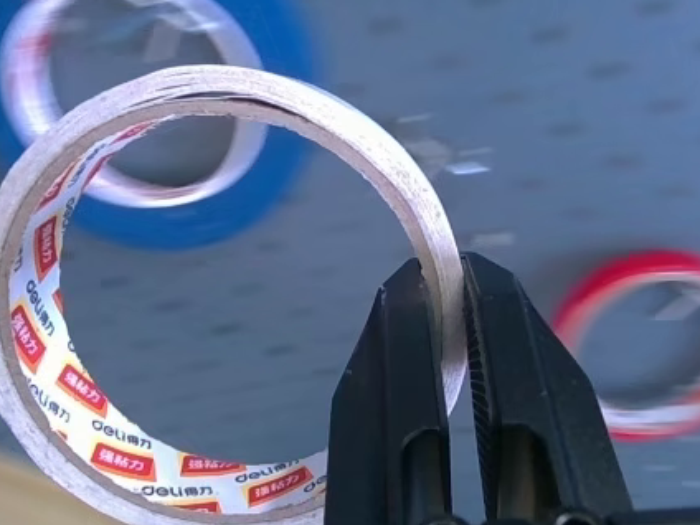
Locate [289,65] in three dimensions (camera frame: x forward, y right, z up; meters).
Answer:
(0.249, -0.023, 0.076)

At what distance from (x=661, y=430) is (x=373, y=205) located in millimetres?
202

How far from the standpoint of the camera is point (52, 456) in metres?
0.138

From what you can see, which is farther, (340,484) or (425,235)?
(425,235)

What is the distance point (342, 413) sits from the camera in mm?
91

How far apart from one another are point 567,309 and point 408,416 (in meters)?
0.236

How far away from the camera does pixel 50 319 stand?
148mm

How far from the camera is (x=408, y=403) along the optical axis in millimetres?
88

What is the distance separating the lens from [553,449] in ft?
0.256

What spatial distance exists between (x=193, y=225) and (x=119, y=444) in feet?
0.514

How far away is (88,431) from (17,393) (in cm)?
1.9

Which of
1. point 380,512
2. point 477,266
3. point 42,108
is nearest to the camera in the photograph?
point 380,512

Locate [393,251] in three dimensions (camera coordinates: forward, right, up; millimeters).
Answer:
(293, 20, 5)

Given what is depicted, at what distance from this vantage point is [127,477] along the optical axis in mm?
147

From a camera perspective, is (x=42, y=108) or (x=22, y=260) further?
(x=42, y=108)

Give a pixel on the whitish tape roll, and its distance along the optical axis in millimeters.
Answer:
(14, 340), 134 millimeters

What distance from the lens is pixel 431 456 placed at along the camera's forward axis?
8.1cm

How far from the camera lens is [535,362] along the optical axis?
0.094 metres
